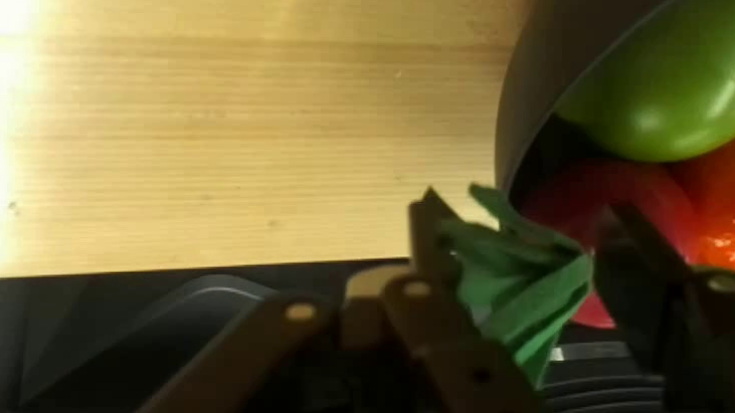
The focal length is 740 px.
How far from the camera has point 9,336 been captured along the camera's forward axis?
1.01 meters

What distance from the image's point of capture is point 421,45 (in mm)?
236

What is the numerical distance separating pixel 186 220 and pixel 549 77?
0.540 feet

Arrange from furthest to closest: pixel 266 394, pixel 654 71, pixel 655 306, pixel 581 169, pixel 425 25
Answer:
pixel 425 25 > pixel 581 169 > pixel 654 71 > pixel 655 306 > pixel 266 394

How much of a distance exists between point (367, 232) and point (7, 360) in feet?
2.78

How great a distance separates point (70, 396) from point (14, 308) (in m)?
0.27

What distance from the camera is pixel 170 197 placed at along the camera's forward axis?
276mm

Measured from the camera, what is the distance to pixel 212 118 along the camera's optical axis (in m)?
0.25

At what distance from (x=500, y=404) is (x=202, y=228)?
0.22 meters

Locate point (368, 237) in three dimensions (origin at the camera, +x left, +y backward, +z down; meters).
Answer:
(-0.001, -0.315, 0.013)

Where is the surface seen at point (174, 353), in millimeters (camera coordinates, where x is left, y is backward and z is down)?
(327, -1271, 251)

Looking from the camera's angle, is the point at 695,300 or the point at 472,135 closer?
the point at 695,300

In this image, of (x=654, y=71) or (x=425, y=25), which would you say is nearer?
(x=654, y=71)

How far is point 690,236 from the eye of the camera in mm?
208

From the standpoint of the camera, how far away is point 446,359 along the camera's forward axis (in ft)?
0.31

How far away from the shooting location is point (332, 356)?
0.386ft

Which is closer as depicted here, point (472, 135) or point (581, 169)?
point (581, 169)

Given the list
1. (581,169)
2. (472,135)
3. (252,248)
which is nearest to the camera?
(581,169)

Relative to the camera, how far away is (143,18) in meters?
0.21

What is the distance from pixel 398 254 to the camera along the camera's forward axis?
1.075 feet

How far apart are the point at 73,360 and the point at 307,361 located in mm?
1231

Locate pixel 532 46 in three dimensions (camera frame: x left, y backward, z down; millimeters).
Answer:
(-42, -188, -41)
